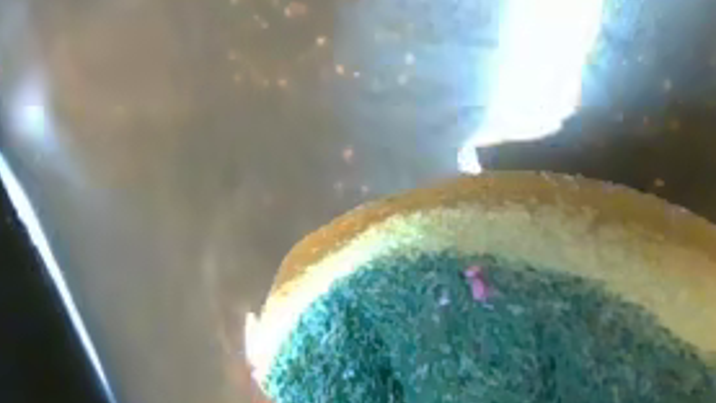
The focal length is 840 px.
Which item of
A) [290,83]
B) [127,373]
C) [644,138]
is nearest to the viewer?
[644,138]

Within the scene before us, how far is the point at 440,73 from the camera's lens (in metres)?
0.142

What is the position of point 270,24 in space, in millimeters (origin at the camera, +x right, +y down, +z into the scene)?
(-14, -31, 152)

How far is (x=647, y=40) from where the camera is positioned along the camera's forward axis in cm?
12.9

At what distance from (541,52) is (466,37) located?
1.3cm

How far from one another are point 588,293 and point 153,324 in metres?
0.105

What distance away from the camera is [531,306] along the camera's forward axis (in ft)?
0.294

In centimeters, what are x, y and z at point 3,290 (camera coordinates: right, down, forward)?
(-6.6, 1.7, 16.9)

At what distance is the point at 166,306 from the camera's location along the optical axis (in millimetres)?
169

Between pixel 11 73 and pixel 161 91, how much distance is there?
0.032 m

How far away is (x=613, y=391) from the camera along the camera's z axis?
0.279 feet

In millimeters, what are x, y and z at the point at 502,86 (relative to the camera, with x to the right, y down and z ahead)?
(24, -19, 139)

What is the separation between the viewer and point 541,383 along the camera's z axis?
8.6 centimetres

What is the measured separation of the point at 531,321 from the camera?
0.089 metres

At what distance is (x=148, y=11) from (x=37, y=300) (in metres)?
0.061

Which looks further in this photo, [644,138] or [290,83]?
[290,83]

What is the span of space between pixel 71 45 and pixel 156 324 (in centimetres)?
5.5

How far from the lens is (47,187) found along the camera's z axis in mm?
174

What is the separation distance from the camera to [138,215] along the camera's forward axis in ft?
0.551

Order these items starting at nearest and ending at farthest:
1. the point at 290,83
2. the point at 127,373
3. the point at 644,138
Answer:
1. the point at 644,138
2. the point at 290,83
3. the point at 127,373

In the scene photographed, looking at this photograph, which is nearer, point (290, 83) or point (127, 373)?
point (290, 83)
